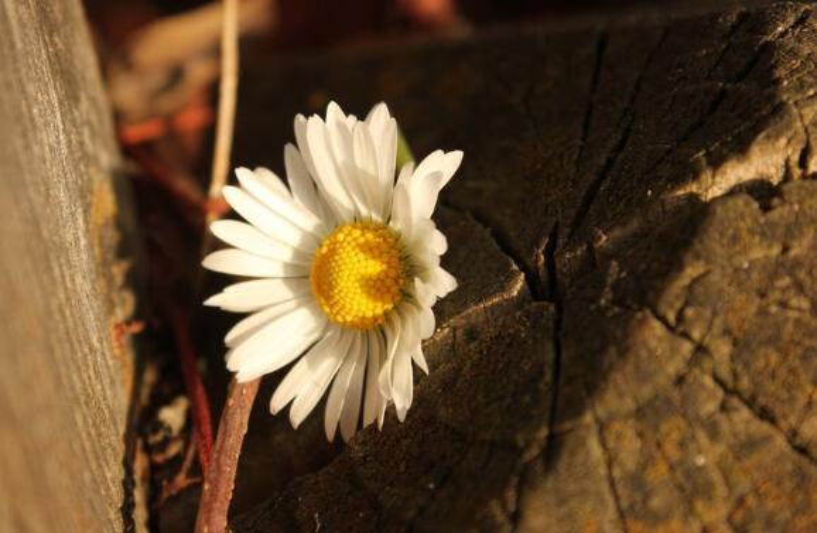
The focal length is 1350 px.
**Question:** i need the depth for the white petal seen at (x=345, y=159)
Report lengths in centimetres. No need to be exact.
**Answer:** Approx. 10 centimetres.

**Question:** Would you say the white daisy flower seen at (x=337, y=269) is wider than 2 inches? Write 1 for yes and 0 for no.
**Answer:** 0

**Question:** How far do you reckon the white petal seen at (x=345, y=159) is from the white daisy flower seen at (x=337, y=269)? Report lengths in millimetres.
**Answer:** Approx. 8 millimetres.

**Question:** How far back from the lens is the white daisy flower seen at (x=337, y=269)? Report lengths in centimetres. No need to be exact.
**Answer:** Approx. 10 centimetres.

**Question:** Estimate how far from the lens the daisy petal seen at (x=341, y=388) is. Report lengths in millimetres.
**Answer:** Approx. 99 millimetres.

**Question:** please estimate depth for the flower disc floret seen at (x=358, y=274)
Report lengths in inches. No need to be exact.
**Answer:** Approx. 4 inches.

